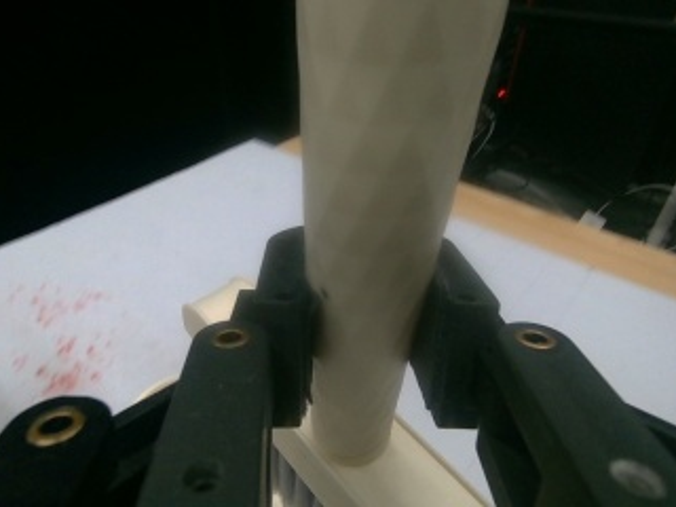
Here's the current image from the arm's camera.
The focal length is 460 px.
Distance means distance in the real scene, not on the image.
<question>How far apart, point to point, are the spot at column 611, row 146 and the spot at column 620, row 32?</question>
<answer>about 71 cm</answer>
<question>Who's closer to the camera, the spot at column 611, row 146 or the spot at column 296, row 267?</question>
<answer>the spot at column 296, row 267</answer>
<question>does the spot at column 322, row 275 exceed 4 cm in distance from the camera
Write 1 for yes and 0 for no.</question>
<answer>1</answer>
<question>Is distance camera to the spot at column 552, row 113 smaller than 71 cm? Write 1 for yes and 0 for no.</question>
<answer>0</answer>
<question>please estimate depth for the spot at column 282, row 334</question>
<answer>about 8 cm</answer>
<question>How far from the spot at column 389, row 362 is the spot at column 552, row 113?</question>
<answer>about 186 cm</answer>
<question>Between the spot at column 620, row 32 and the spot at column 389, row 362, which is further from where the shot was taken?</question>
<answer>the spot at column 620, row 32</answer>
